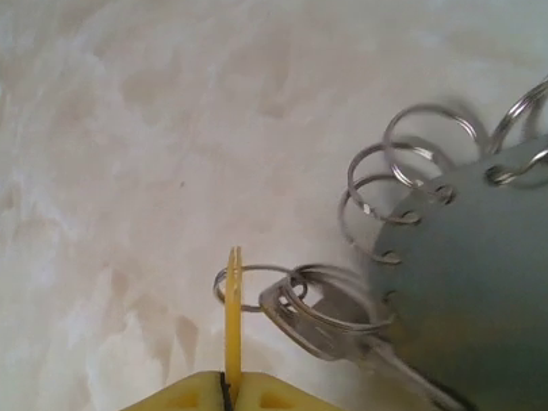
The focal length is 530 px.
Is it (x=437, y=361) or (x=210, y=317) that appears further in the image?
(x=210, y=317)

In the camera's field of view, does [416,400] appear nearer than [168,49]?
Yes

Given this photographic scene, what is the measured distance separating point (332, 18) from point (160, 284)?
3.74 inches

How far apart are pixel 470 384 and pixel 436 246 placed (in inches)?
1.05

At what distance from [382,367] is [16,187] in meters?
0.189

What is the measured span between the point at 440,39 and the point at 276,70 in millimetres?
49

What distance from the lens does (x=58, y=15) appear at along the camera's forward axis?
0.861 feet

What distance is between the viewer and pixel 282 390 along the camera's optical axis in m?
0.083

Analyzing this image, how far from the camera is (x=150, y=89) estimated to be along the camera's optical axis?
19.7 centimetres

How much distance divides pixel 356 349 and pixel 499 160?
0.050 metres

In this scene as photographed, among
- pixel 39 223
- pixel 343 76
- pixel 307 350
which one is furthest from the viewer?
pixel 39 223

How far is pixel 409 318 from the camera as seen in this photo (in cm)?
11.0

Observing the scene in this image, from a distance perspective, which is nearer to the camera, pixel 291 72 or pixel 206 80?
pixel 291 72

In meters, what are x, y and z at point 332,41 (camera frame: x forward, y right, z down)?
(0.154, 0.016, -0.047)

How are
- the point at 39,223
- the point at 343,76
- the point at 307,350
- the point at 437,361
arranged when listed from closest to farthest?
the point at 437,361 → the point at 307,350 → the point at 343,76 → the point at 39,223

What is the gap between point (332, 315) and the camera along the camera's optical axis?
0.420 feet

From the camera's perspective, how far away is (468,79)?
0.127 meters

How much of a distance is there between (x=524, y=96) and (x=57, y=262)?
0.164 metres

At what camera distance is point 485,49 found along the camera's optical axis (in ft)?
0.417

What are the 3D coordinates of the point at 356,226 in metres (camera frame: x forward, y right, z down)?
(0.132, 0.020, 0.005)

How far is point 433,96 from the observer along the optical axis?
0.131 metres

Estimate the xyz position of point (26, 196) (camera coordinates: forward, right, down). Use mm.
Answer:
(226, -109, -4)

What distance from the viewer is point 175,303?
0.157 m
